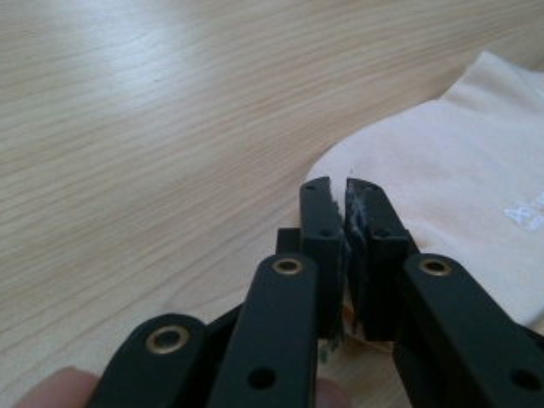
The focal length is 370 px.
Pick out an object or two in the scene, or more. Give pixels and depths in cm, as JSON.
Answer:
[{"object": "cream sock", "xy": [487, 189], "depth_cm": 12.2}]

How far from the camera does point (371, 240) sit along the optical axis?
7.5 cm

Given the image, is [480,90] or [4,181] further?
[480,90]

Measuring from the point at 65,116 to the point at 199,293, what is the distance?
0.301ft

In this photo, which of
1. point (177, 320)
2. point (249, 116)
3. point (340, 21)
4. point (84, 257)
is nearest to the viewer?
point (177, 320)

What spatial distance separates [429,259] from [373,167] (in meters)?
0.06

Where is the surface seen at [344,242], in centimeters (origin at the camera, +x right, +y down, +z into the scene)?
(1.7, 0.9, 8.7)

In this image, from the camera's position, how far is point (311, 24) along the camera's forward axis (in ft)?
0.66

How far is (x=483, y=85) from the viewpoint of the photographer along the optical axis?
0.543ft

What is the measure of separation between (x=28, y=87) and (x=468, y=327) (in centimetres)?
17.8

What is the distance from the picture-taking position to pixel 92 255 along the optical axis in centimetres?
11.9

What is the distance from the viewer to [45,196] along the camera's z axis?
5.10 inches

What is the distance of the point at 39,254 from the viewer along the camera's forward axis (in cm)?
11.8

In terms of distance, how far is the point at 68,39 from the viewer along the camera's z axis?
6.92 inches

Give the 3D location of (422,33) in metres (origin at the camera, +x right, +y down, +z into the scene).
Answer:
(0.087, -0.099, 0.207)

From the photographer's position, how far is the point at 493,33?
21.4 cm

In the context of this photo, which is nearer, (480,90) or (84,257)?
(84,257)

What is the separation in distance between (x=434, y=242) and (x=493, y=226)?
0.92 inches
